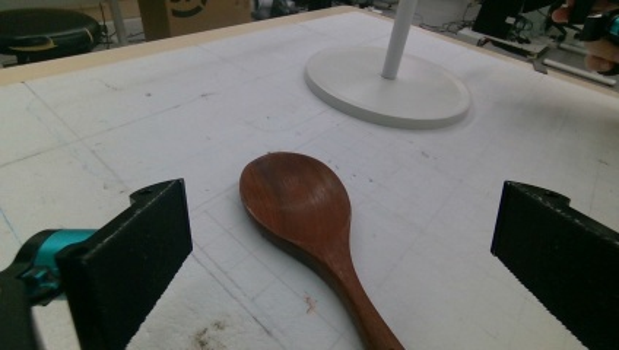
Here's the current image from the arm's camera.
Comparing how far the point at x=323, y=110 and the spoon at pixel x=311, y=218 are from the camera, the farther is the point at x=323, y=110.
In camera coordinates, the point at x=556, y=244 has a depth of 75 millimeters.
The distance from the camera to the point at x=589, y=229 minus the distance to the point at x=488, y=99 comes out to -353 millimeters.
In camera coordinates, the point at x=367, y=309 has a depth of 169 millimeters.
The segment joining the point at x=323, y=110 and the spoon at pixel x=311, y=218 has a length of 167 millimeters.
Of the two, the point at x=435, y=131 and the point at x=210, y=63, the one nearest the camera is the point at x=435, y=131.
